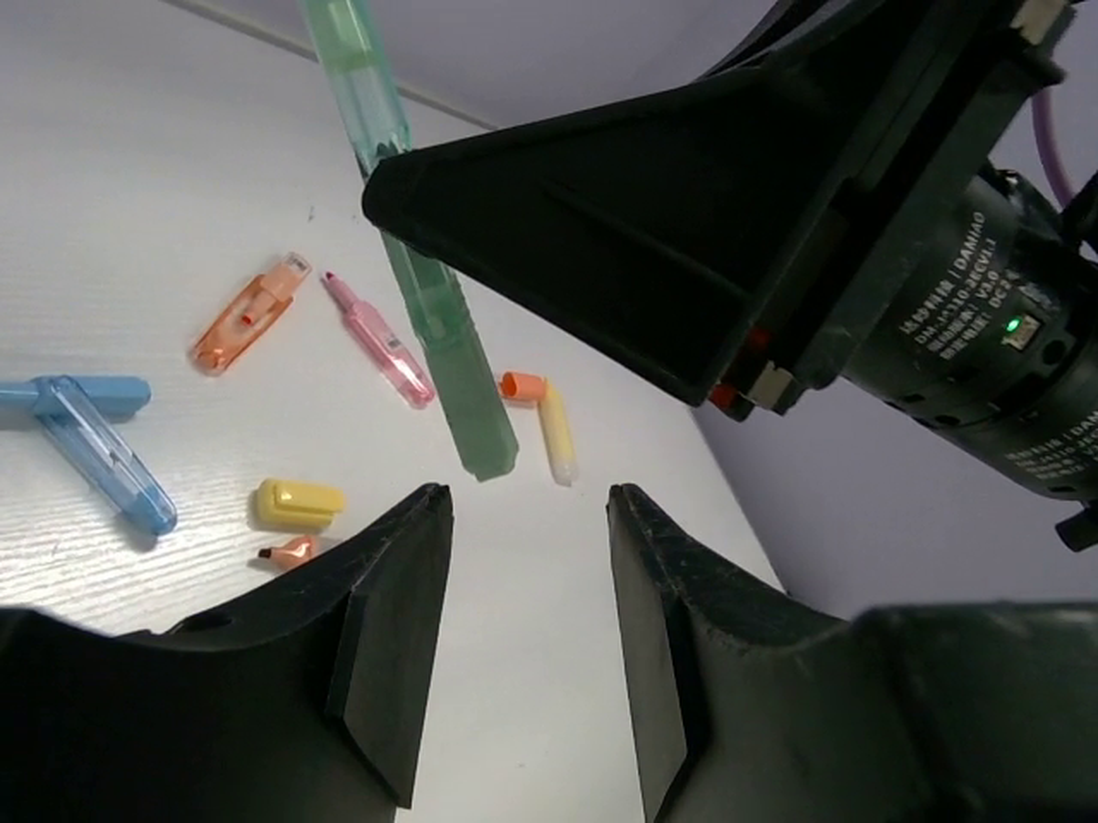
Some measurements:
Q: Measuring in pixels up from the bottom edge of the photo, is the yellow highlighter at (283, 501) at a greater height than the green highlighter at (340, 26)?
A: No
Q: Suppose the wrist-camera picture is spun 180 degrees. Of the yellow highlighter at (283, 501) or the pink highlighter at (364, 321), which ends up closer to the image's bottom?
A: The pink highlighter
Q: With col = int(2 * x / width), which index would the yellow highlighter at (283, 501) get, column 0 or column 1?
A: Column 0
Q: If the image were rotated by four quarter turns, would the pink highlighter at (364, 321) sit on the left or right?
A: Left
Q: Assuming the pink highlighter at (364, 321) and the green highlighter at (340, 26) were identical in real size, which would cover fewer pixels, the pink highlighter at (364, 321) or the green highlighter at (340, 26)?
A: The pink highlighter
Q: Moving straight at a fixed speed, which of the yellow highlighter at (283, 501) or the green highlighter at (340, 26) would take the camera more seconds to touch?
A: The yellow highlighter
